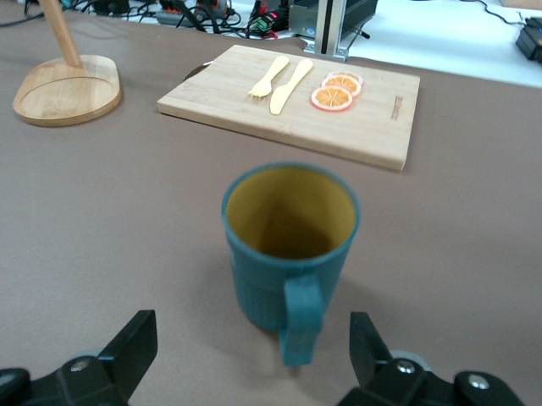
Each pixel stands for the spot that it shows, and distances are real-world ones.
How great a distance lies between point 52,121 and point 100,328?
31.7 centimetres

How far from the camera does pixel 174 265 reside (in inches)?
11.05

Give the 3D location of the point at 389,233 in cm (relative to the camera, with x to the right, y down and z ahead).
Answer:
(10.8, 2.6, 30.8)

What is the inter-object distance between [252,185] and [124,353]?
0.13 meters

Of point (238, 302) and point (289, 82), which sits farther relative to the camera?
point (289, 82)

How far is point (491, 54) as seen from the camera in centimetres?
63.9

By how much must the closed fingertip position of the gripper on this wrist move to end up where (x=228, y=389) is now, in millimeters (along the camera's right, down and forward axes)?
(-19, 58, 49)

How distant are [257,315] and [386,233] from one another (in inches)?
5.93

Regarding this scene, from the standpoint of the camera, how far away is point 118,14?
79.1cm

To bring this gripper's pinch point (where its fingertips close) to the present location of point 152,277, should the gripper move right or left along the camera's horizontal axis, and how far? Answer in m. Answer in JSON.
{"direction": "left", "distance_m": 0.090}

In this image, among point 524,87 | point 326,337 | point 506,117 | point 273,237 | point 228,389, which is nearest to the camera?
point 228,389

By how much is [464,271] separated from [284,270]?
19.0cm

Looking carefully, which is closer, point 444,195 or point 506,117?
point 444,195

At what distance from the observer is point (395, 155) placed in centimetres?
37.3

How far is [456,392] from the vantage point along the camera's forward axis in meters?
0.10

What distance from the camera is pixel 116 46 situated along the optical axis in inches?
24.49

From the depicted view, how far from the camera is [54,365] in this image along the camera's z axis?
222mm

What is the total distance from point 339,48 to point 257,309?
1.755 feet

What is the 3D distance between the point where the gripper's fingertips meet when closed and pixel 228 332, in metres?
0.09

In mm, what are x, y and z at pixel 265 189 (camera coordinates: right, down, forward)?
(-6, -12, 229)

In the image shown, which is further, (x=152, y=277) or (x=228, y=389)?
(x=152, y=277)

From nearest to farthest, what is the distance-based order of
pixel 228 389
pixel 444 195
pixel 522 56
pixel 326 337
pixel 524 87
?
pixel 228 389
pixel 326 337
pixel 444 195
pixel 524 87
pixel 522 56

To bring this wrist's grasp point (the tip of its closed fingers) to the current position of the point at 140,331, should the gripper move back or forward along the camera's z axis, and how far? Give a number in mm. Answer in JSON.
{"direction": "back", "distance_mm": 32}

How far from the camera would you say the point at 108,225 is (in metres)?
0.31

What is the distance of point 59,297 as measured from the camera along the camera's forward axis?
257mm

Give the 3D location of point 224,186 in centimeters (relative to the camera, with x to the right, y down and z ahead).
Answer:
(-5.2, -2.2, 35.1)

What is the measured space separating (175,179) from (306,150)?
0.516 ft
